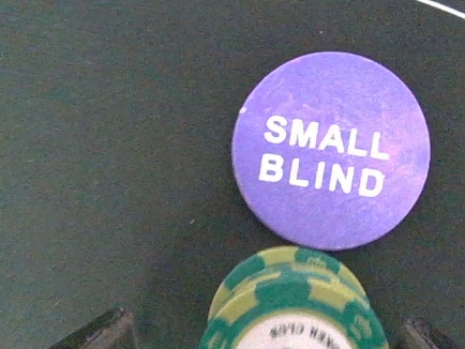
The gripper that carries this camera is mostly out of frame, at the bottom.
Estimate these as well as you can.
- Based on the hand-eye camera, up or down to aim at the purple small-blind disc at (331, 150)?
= up
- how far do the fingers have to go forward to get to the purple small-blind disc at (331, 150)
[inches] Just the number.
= 0.9
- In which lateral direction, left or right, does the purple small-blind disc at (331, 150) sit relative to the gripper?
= right
